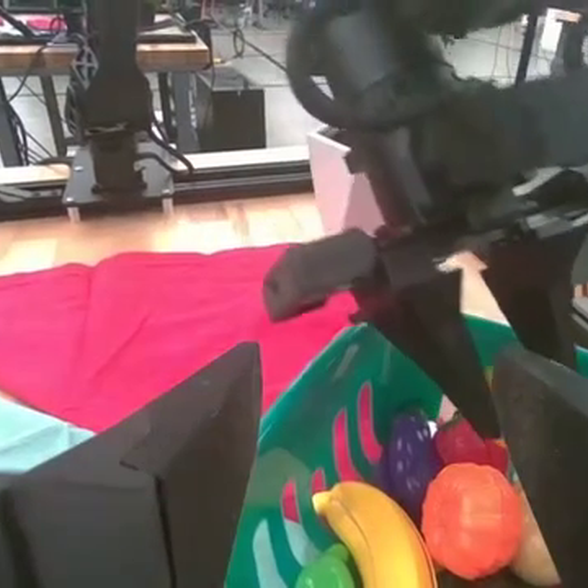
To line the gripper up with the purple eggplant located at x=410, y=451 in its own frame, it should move 37 mm right and 135 mm down.
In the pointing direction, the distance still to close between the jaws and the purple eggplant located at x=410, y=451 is 153 mm.
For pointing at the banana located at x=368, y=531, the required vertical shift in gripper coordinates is down.
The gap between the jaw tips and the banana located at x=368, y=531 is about 178 mm.
